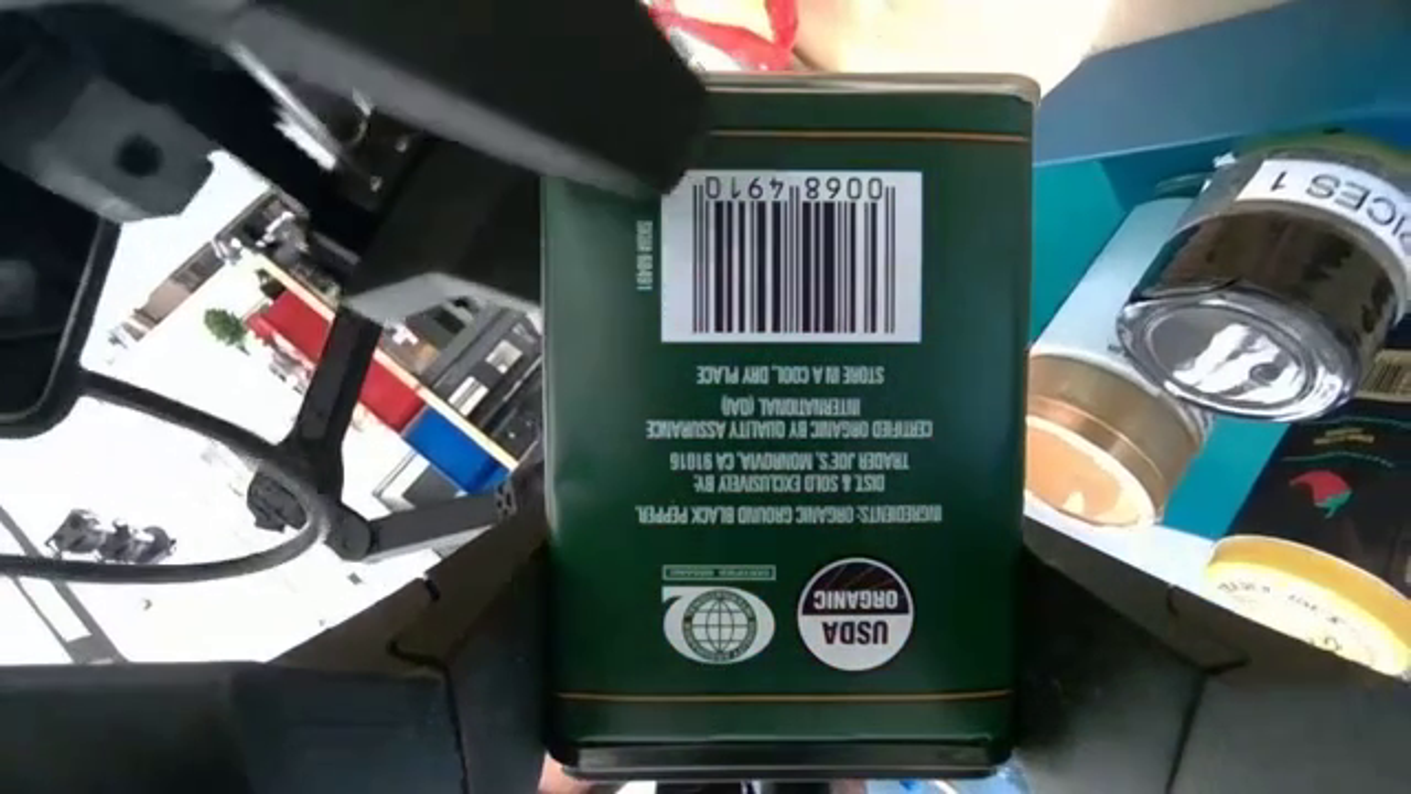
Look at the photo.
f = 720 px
the barcode label at [790, 243], width
(in inches)
Answer:
0.7 in
distance from camera to the dark green rectangular tin? (in inches)
Answer:
3.2 in
Length of the barcode label at [790, 243] (longest side)? (in inches)
Answer:
1.1 in
At what distance from the camera does the barcode label at [790, 243] appear? (in inches)
Answer:
3.1 in
